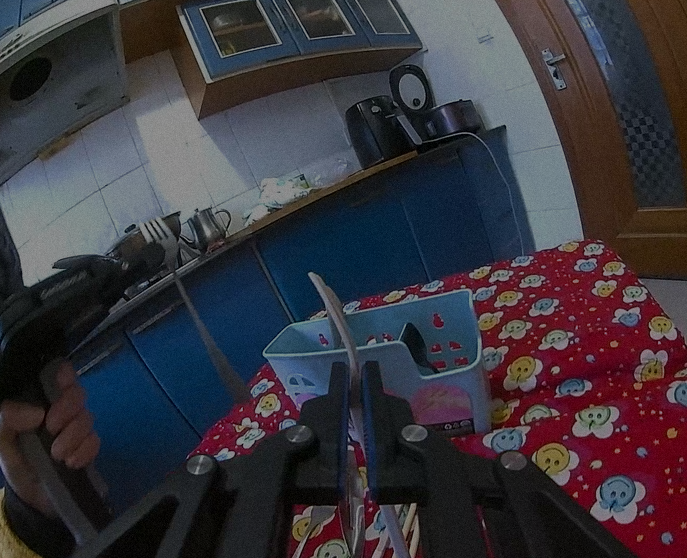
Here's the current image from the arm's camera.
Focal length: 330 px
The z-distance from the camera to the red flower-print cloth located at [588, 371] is 22.5 centimetres.
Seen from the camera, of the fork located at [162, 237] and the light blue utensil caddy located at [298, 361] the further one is the light blue utensil caddy.
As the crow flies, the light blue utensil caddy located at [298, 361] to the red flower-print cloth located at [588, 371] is 26.8 centimetres.
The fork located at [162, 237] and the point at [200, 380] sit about 59.1 centimetres from each other.
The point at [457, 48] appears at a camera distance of 119.2 centimetres.
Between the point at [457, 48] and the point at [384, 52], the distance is 36.0 centimetres.
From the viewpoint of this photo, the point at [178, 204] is 111.3 centimetres away.
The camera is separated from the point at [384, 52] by 124.2 centimetres.
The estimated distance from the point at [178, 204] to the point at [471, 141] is 119.2 centimetres.
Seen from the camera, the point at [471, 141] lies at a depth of 116.3 centimetres.
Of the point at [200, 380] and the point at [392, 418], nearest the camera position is the point at [392, 418].
